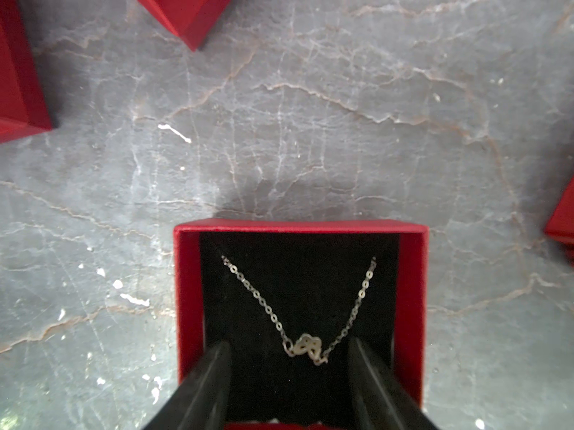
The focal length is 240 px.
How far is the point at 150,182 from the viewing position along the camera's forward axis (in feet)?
0.356

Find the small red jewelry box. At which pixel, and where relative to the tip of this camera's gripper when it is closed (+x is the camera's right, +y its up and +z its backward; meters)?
(189, 298), offset (-0.041, 0.019, -0.002)

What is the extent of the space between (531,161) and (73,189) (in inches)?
8.07

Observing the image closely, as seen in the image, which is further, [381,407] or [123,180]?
[123,180]

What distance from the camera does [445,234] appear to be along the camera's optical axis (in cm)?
10.8

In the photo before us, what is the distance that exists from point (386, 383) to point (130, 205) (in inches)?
4.66

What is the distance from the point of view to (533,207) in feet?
0.349

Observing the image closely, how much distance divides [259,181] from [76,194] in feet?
0.273

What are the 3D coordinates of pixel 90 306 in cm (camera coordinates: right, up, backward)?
(-9.2, -4.0, -11.3)

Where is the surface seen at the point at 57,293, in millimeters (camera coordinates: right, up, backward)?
(-107, -34, -113)

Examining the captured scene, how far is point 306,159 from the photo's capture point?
107 millimetres

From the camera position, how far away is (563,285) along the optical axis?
0.355 ft

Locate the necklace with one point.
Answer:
[263, 304]

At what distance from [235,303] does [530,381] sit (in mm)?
142

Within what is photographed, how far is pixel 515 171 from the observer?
0.105 metres

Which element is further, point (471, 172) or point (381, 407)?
point (471, 172)

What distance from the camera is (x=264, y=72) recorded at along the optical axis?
0.105 meters

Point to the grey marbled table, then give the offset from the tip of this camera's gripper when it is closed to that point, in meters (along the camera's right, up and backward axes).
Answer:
(286, 111), offset (-0.002, 0.093, -0.010)

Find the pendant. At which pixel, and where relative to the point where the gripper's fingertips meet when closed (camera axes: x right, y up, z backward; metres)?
(305, 345), offset (0.007, -0.005, -0.013)

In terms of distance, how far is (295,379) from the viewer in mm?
110
